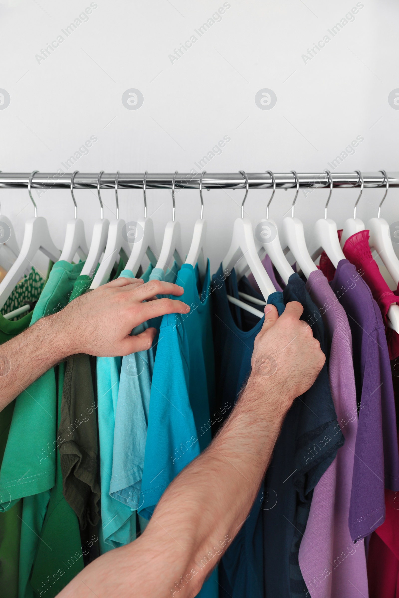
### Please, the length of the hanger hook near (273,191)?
Best guess, 7.7 centimeters.

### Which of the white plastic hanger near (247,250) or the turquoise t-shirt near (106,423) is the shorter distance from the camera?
Going with the turquoise t-shirt.

